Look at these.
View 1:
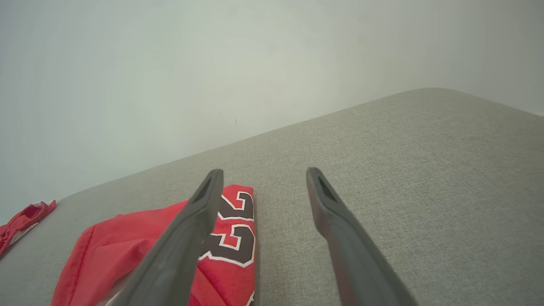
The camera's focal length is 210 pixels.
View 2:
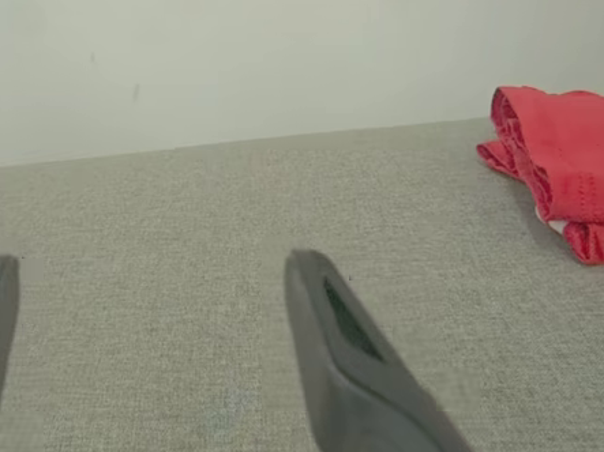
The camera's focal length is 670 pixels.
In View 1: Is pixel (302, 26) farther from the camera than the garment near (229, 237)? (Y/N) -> Y.
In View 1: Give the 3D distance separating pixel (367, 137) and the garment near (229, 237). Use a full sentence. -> The segment joining pixel (367, 137) and the garment near (229, 237) has a length of 0.240 m.
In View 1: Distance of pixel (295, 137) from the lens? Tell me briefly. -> The distance from the camera to pixel (295, 137) is 0.378 m.
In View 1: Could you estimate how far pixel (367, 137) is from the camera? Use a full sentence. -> The distance between the camera and pixel (367, 137) comes out to 0.303 m.
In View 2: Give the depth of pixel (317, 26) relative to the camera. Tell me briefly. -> Pixel (317, 26) sits 0.597 m from the camera.
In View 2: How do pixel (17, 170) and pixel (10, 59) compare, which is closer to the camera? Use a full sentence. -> From the camera's viewpoint, the closer of pixel (17, 170) and pixel (10, 59) is pixel (17, 170).
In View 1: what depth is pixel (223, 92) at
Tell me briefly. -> In camera coordinates, pixel (223, 92) has a depth of 0.574 m.
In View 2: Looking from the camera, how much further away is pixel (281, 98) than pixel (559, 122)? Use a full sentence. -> Measured from the camera, pixel (281, 98) sits behind pixel (559, 122) by 0.267 m.
